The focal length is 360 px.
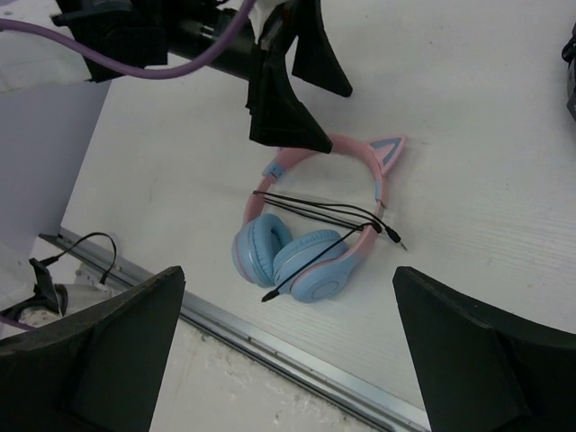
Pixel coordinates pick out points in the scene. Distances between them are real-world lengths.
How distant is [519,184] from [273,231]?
26.4 cm

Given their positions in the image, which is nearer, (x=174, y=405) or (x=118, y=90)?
(x=174, y=405)

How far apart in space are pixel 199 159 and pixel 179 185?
56 mm

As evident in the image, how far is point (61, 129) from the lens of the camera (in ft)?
2.43

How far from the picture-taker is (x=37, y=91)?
69.1 cm

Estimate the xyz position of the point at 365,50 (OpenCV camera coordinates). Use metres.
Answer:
(0.097, -0.221, 0.463)

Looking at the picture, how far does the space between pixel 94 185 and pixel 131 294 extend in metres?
0.71

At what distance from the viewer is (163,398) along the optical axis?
1.669 ft

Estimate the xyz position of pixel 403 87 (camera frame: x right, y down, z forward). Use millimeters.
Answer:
(135, -158, 426)

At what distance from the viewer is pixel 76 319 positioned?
9.1 cm

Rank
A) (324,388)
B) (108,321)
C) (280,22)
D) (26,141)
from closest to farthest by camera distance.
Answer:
(108,321)
(280,22)
(324,388)
(26,141)

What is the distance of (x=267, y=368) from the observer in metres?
0.44

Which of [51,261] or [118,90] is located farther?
[118,90]

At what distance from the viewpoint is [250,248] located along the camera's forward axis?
0.39m

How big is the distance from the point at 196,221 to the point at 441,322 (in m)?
0.49

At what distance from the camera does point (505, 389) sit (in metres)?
0.07

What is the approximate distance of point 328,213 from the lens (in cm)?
44.0
